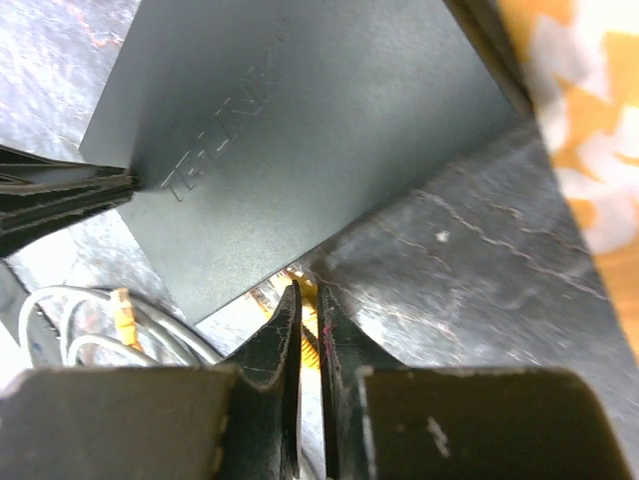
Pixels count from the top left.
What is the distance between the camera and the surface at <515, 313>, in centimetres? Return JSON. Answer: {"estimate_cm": 12.3}
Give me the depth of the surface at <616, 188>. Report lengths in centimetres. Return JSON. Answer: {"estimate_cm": 8.7}
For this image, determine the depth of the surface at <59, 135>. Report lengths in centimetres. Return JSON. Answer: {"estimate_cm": 23.8}
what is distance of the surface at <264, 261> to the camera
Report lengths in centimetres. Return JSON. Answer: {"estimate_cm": 14.0}
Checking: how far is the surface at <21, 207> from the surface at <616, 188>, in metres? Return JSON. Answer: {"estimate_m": 0.167}
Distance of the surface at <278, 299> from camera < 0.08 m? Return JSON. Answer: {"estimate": false}
